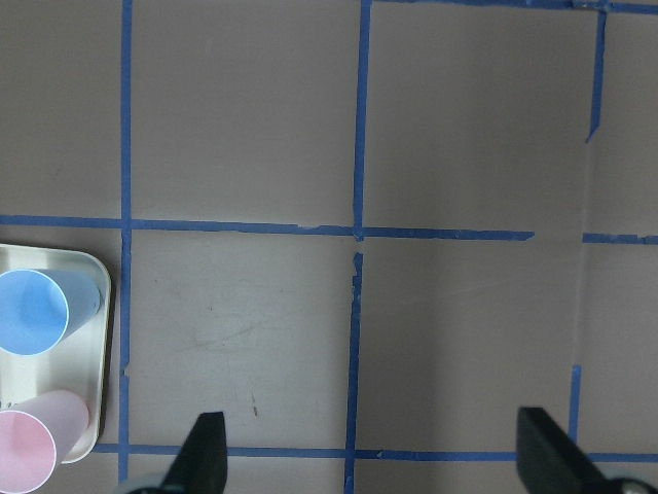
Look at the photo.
Q: Is it the case that the point at (610, 197) lies farther from the camera than the point at (57, 442)? Return a boolean.
A: True
Q: Need depth of the point at (289, 222) from the camera. Report lengths in millimeters.
A: Relative to the camera, the point at (289, 222) sits at a depth of 497 mm.
Q: Farther one, the point at (53, 281) or the point at (241, 456)?
A: Between the point at (241, 456) and the point at (53, 281), the one that lies farther from the camera is the point at (241, 456).
Q: Range to the point at (5, 392), in millimeters?
A: The distance from the camera to the point at (5, 392) is 500 mm.
Q: Is the point at (466, 166) in excess of 600 mm from the lens? Return a boolean.
A: False
